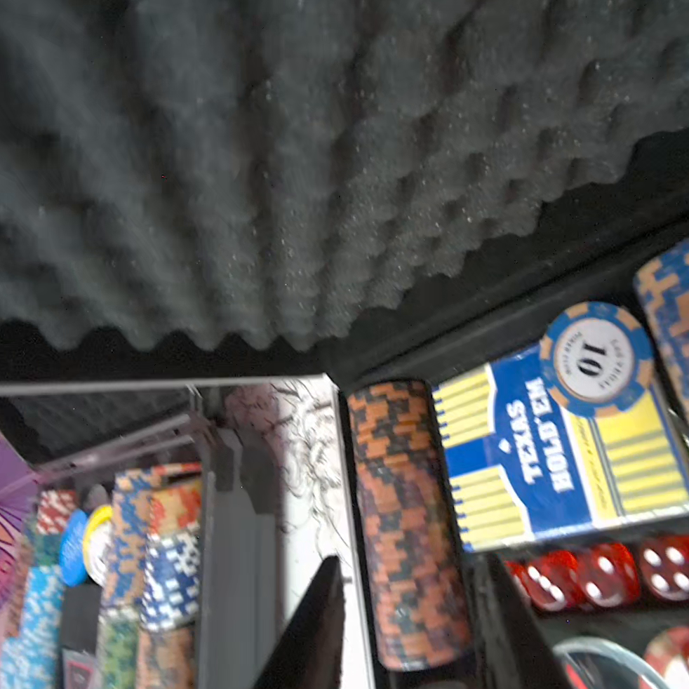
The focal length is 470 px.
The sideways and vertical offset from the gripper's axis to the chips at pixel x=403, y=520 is 3 mm left and 74 mm down.
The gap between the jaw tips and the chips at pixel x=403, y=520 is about 109 mm.
